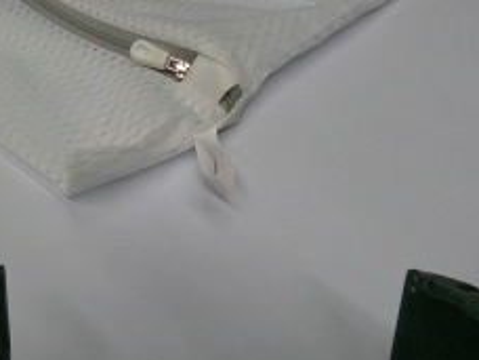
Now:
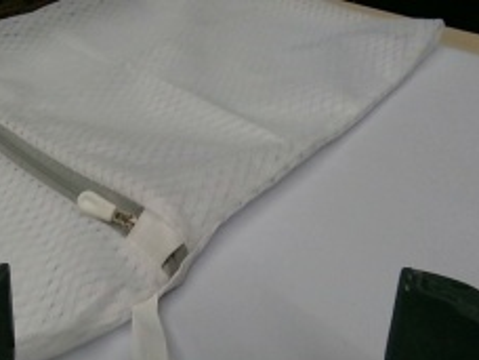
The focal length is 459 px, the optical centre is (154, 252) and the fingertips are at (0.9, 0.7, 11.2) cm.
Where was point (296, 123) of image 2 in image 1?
out of view
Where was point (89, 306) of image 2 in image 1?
[153, 129]
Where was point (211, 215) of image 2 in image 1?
[262, 63]
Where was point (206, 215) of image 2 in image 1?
[258, 62]
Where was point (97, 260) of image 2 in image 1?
[155, 98]
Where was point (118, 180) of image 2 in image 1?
[170, 30]
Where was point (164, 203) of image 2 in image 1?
[218, 47]
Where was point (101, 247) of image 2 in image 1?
[157, 88]
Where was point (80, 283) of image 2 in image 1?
[141, 115]
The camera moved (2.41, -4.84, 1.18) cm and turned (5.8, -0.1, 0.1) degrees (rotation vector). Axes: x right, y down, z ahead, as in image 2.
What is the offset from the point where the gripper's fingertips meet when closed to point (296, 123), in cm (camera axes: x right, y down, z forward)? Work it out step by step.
Match in image 1: out of view, so can't triangulate
Estimated depth ~ 26.3 cm
Right of the camera = (x - centre x) * depth / focal length = (296 - 154) * 26.3 / 459 = 8.1 cm
Down from the camera = (y - centre y) * depth / focal length = (123 - 252) * 26.3 / 459 = -7.4 cm
From the fingertips = (right, down, depth) - fingertips = (8.1, -7.4, 26.3) - (0.9, 0.7, 11.2) = (7.2, -8.1, 15.1) cm
Between the fingers? no
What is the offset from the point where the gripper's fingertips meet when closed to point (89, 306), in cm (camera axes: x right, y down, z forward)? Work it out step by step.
Match in image 1: (153, 129)
Lens distortion: small
Without the rotation = (153, 129) rotated by (-5.8, 0.1, -0.1) degrees = (154, 178)
Disparity in y = 178 - 306 = -128 px
Pixels from centre = 178 - 252 = -74 px
Depth = (focal length * move down - pixels from centre * move ahead) / disparity = (459 * (-4.84) - (-74) * 1.18) / (-128) = (-2221.56 - (-87.32)) / (-128) = -2134.24 / (-128) = 16.7 cm
Right of the camera = (x - centre x) * depth / focal length = (89 - 154) * 16.7 / 459 = -2.4 cm
Down from the camera = (y - centre y) * depth / focal length = (306 - 252) * 16.7 / 459 = 2.0 cm
From the fingertips = (right, down, depth) - fingertips = (-2.4, 2.0, 16.7) - (0.9, 0.7, 11.2) = (-3.3, 1.3, 5.5) cm
Between the fingers? no
